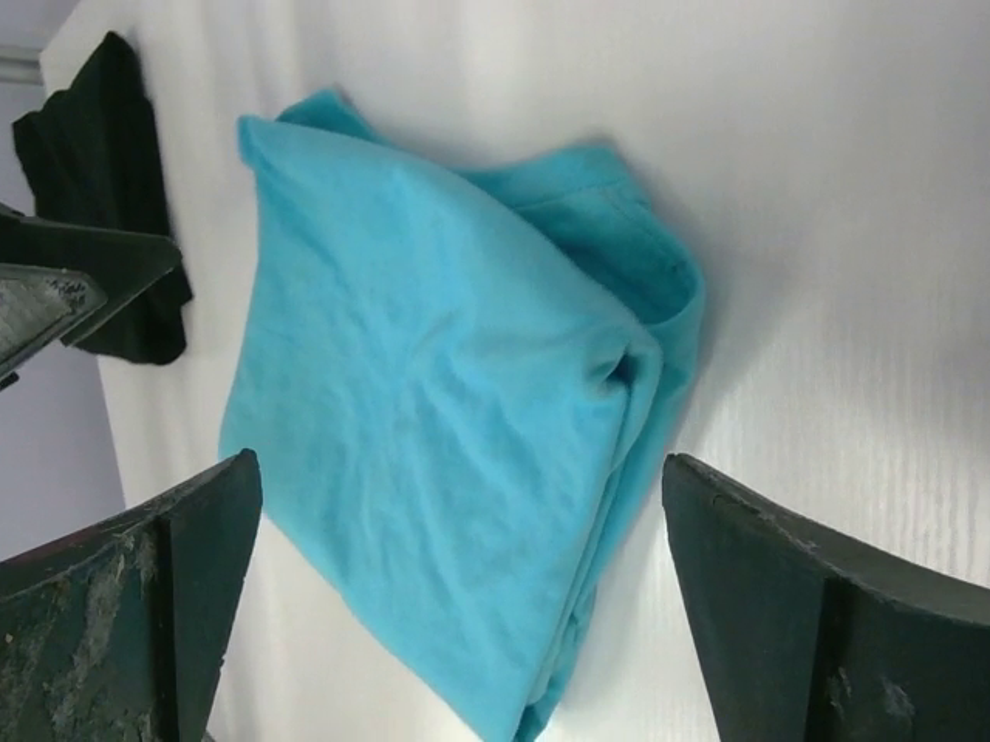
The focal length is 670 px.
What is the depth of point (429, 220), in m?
0.238
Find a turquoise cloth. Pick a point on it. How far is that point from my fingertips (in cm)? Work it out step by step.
Where the fingertips would meet: pixel (460, 468), depth ≈ 14.9 cm
Turquoise cloth: pixel (466, 370), depth ≈ 24.1 cm
Forward = object depth - fingertip depth = 24.1 - 14.9 = 9.2 cm
Right of the fingertips ≈ 0.0 cm
Down from the fingertips ≈ -2.2 cm
Distance = sqrt(forward^2 + right^2 + down^2) = sqrt(9.2^2 + 0.0^2 + (-2.2)^2) = 9.5 cm
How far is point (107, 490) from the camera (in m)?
0.804
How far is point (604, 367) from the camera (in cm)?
18.5
